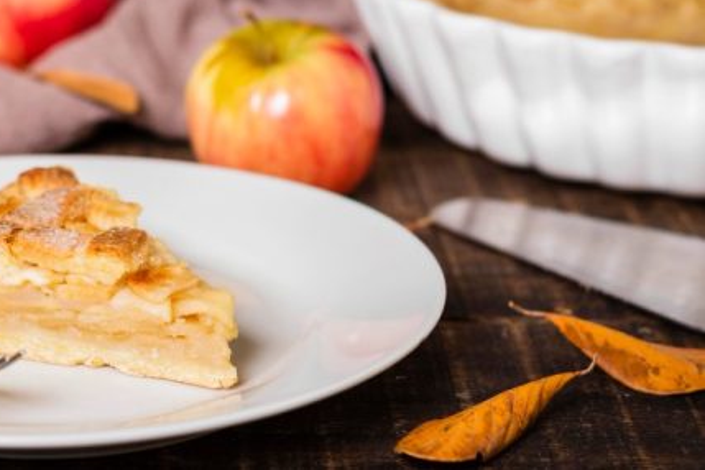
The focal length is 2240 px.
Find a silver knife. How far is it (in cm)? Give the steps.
Pixel: (590, 253)
Endpoints: (436, 207), (702, 286)
Size in the image = √((702 - 436)² + (286 - 207)²) = 277 px
Physical size ≈ 8.5 cm
Depth = focal length · physical size / size in the image = 2240 · 8.5 / 277 = 68.7 cm
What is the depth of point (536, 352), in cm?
64.0
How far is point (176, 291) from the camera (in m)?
0.61
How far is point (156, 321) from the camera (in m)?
0.60
